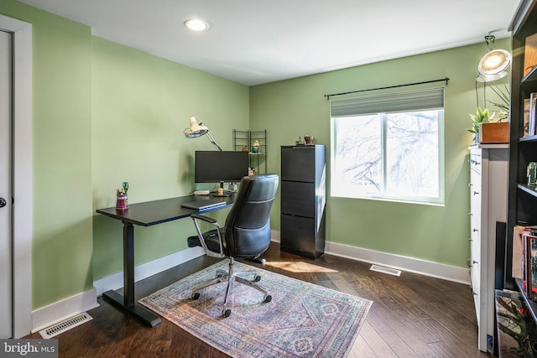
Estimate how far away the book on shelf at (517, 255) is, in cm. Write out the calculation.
Edge pixels: (519, 225), (516, 278)
True size ≈ 28.2 cm
Size in the image = √((519 − 516)² + (278 − 225)²) = 53 px
Focal length ≈ 270 px
Depth = focal length × true size ÷ size in the image = 270 × 28.2 ÷ 53 = 143.7 cm
